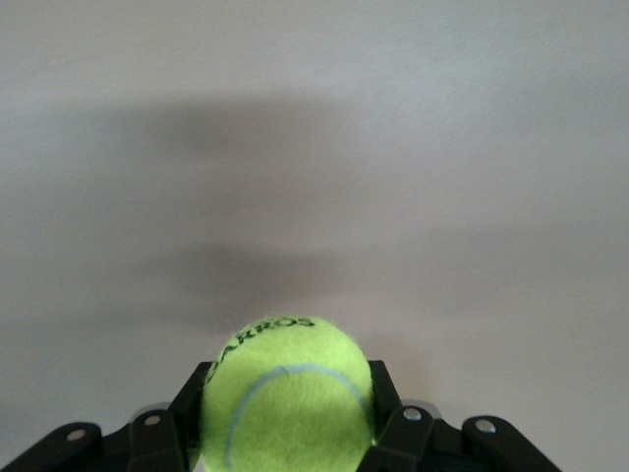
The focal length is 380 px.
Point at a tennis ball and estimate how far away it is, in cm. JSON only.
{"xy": [287, 402], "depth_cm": 12.0}
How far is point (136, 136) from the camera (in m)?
0.23
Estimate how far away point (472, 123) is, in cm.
22.9
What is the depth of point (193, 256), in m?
0.26
